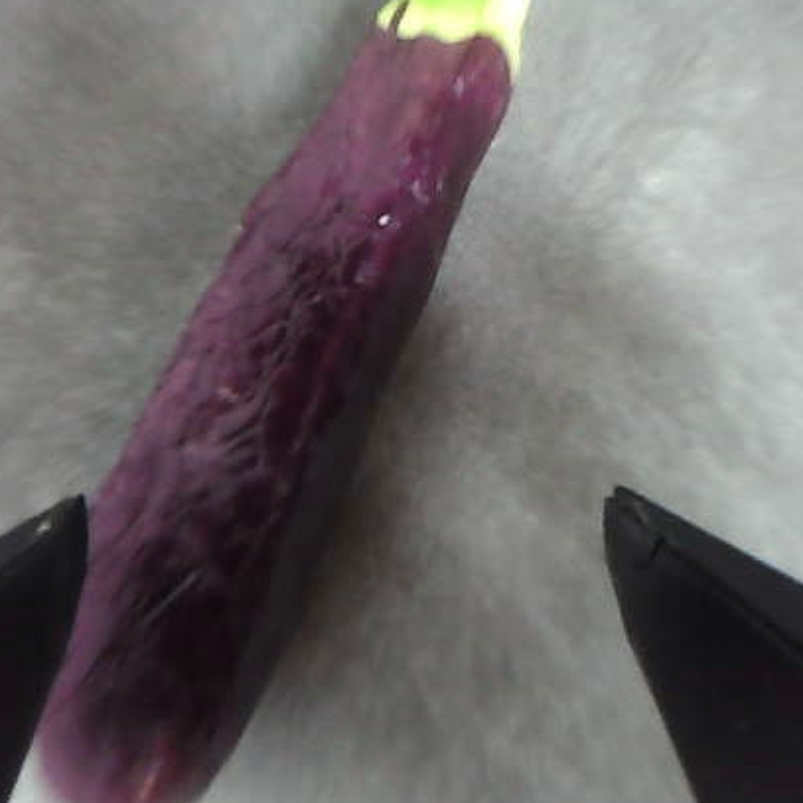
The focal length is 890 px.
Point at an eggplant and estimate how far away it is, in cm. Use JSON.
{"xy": [294, 401], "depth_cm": 15.3}
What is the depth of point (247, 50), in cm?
19.7
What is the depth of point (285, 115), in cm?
19.3
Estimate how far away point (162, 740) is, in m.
0.146
